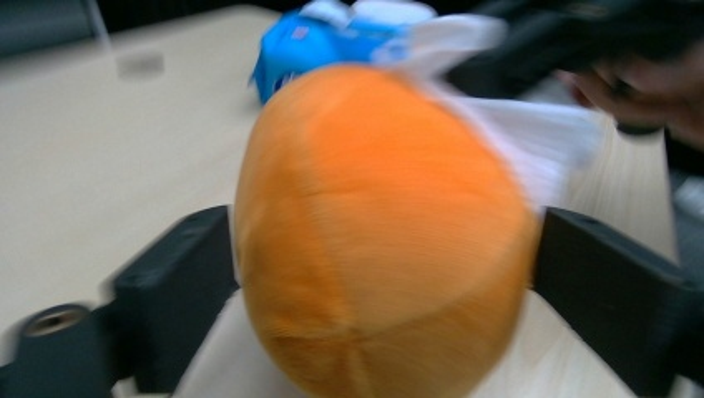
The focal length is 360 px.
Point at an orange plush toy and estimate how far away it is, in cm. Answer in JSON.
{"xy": [387, 218], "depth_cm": 7.3}
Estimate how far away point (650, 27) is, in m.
0.111
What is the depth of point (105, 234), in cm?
21.8
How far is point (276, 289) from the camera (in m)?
0.075
